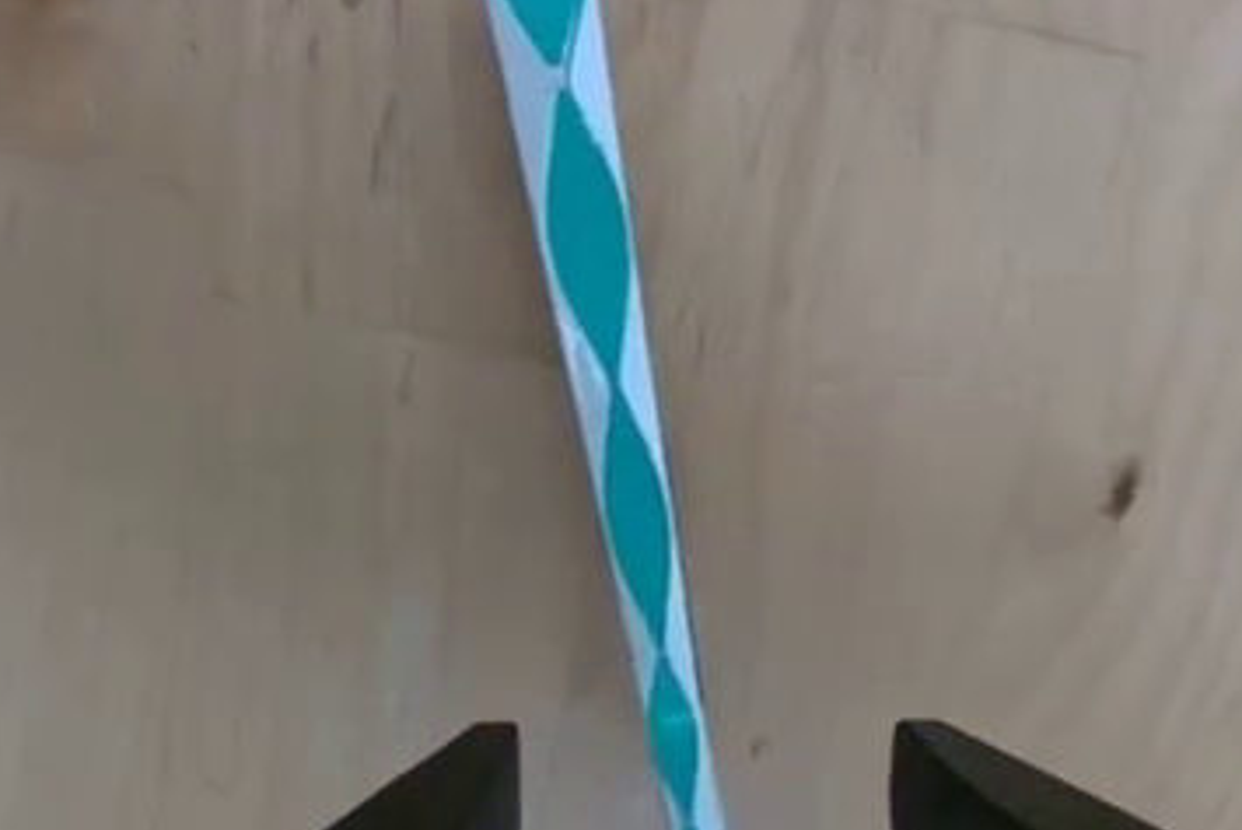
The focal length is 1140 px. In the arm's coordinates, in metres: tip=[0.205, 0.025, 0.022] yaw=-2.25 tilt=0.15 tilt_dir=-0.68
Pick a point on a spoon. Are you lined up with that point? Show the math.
Spoon: at (624, 460)
Spot straight below the gripper: (691, 713)
Gap right in the image ≈ -0.007 m
Gap up in the image ≈ 0.028 m
Image right, in the arm's axes = (cos(yaw), sin(yaw)) = (cos(-2.25), sin(-2.25)) = (-0.628, -0.778)
Image up, in the arm's axes = (-sin(yaw), cos(yaw)) = (0.778, -0.628)
Move = gap right * image right + gap up * image up = -0.007 * (-0.628, -0.778) + 0.028 * (0.778, -0.628) = (0.026, -0.012) m
Goal = tip + move = (0.205, 0.025) + (0.026, -0.012) = (0.231, 0.013) m
Length of the move = sqrt(0.026^2 + (-0.012)^2) = 0.029 m
Lined up (within 0.02 m)? 0.029 >= 0.02, so no
